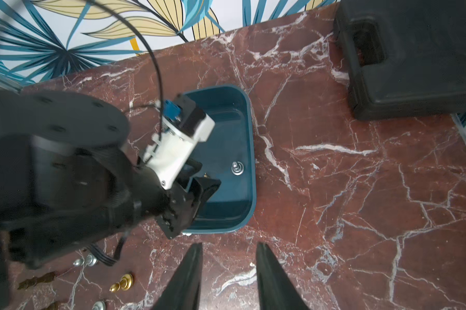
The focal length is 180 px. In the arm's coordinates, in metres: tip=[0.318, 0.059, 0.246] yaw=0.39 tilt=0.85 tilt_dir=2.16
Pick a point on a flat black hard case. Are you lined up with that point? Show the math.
Flat black hard case: at (414, 58)
Going straight down, the gripper lands at: (256, 232)
Error right in the picture ≈ 0.256 m
Error up in the picture ≈ 0.237 m
Picture right, in the arm's axes = (cos(yaw), sin(yaw)) = (cos(0.39), sin(0.39)) = (0.925, 0.380)
Picture up, in the arm's axes = (-sin(yaw), cos(yaw)) = (-0.380, 0.925)
Move = error right × picture right + error up × picture up = 0.256 × (0.925, 0.380) + 0.237 × (-0.380, 0.925) = (0.147, 0.317) m
New position = tip + move = (0.318, 0.059) + (0.147, 0.317) = (0.465, 0.376) m
Distance to move = √(0.147² + 0.317²) = 0.349 m
Lined up (within 0.02 m)? 0.349 ≥ 0.02, so no
